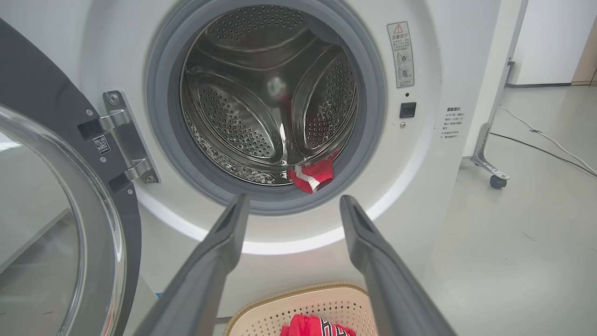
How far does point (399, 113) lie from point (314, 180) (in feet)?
0.476

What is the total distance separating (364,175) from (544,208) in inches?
36.80

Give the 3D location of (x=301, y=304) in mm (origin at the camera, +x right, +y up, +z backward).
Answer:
(4, -234, -420)

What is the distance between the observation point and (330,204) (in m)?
0.354

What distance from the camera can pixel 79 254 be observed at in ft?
0.731

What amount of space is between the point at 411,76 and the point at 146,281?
0.563 metres

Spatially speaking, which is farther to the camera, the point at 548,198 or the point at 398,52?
the point at 548,198

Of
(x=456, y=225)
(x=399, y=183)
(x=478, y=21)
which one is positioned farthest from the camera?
(x=456, y=225)

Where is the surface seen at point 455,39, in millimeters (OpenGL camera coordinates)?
(172, 152, -242)

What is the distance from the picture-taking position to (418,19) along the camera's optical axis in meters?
0.235

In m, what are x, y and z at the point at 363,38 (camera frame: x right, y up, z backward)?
(0.073, 0.160, -0.256)

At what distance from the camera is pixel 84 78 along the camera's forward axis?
0.260m

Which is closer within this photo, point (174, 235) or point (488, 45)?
point (488, 45)

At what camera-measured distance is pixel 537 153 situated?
3.683 ft

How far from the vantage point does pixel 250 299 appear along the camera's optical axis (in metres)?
0.413

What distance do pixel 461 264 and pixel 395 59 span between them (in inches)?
25.95

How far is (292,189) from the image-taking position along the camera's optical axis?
37.6cm

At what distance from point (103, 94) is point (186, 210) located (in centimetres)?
19.2

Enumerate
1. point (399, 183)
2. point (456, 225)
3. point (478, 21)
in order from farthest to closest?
point (456, 225), point (399, 183), point (478, 21)

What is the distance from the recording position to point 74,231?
8.86 inches

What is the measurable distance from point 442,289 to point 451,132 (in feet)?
1.555

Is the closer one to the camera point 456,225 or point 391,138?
point 391,138

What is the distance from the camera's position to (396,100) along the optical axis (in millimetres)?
282
